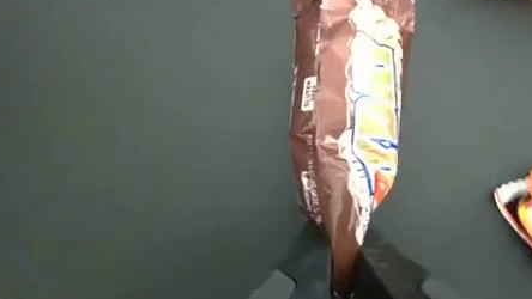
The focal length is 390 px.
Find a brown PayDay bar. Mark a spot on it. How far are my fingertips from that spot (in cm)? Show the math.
Where the fingertips would meet: at (347, 238), depth ≈ 10.9 cm
Brown PayDay bar: at (352, 12), depth ≈ 10.4 cm
Forward = object depth - fingertip depth = 10.4 - 10.9 = -0.5 cm
Right of the fingertips ≈ 0.1 cm
Down from the fingertips ≈ -6.1 cm
Total distance = sqrt(forward^2 + right^2 + down^2) = sqrt((-0.5)^2 + 0.1^2 + (-6.1)^2) = 6.1 cm
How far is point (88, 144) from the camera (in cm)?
15.6
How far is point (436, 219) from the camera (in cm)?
15.2
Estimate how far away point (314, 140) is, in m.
0.10
